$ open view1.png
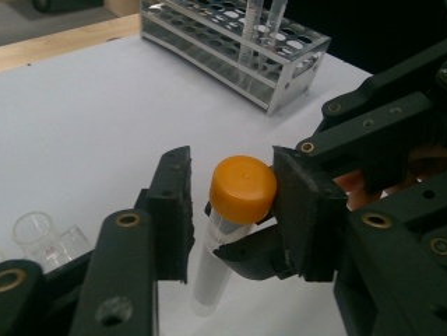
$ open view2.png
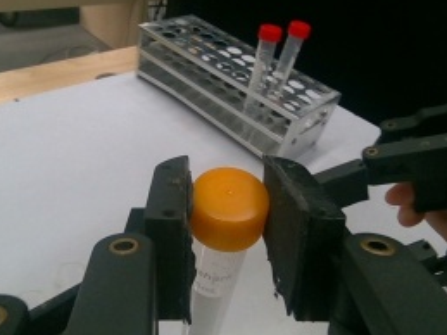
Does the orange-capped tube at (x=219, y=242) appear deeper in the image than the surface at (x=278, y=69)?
no
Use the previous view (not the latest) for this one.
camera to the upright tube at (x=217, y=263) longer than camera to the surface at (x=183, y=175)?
yes
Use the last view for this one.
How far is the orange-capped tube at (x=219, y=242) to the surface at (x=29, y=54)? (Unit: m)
2.105
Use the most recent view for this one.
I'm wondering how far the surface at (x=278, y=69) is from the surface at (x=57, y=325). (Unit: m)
0.402
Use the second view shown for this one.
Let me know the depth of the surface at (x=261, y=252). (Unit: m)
0.331
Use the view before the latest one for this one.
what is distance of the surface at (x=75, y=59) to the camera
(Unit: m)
0.385
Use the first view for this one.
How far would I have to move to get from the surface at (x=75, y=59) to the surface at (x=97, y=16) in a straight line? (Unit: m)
1.960
